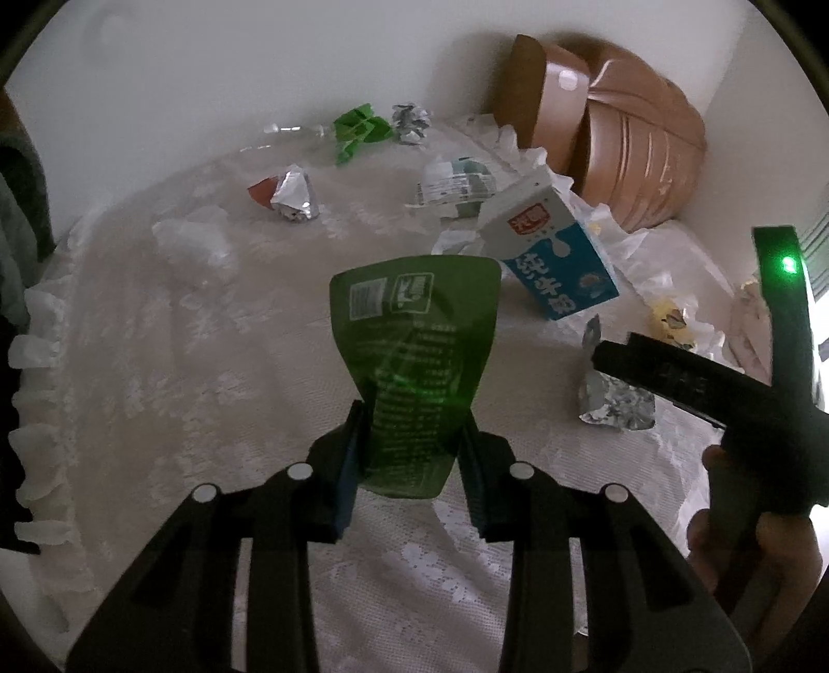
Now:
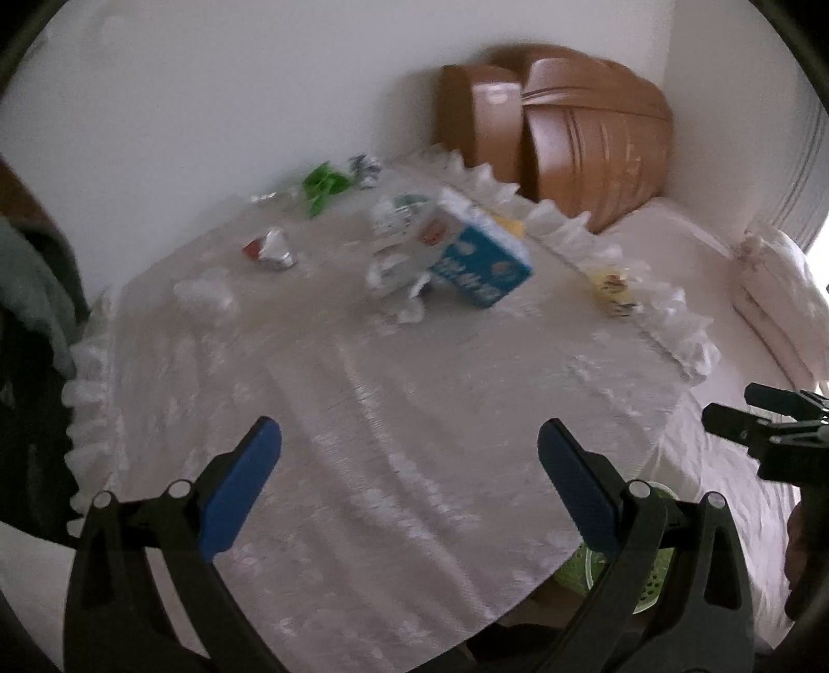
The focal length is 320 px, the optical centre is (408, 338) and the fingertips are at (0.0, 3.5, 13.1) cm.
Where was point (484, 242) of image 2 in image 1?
[585, 247]
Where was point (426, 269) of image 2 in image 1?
[503, 260]
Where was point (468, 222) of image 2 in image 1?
[575, 218]
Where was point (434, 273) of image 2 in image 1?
[510, 268]
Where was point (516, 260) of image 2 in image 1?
[607, 276]
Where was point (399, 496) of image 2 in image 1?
[441, 553]
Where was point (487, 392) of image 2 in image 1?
[552, 428]
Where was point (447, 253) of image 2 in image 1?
[535, 248]
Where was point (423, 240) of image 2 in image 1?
[511, 225]
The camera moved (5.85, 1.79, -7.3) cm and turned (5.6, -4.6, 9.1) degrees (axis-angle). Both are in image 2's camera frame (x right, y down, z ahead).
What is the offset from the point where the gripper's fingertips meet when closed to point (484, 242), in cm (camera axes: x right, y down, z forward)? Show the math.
In image 1: (585, 247)
Lens distortion: too large to triangulate
Depth ≈ 25.2 cm
Right of the camera ≈ 6.3 cm
Down from the camera ≈ -8.0 cm
From the fingertips = (right, down, depth) − fingertips = (6.3, -8.0, 25.2) − (0.0, 3.5, 13.1) = (6.3, -11.5, 12.1) cm
Between the fingers? no
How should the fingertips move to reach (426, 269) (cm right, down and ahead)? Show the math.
In image 1: (503, 260)
Lens distortion: small
Without the rotation = (503, 260) rotated by (-5.6, 4.6, -9.1) degrees = (518, 275)
Disparity in x = 518 − 426 = 92 px
Pixels from centre = 518 − 408 = 110 px
Depth = (focal length × move right − pixels from centre × move ahead) / disparity = (320 × 5.85 − 110 × (-7.3)) / 92 = (1872 − (-803)) / 92 = 2675 / 92 = 29.1 cm
Right of the camera ≈ 1.6 cm
Down from the camera ≈ -6.4 cm
From the fingertips = (right, down, depth) − fingertips = (1.6, -6.4, 29.1) − (0.0, 3.5, 13.1) = (1.6, -9.9, 16.0) cm
Between the fingers? no
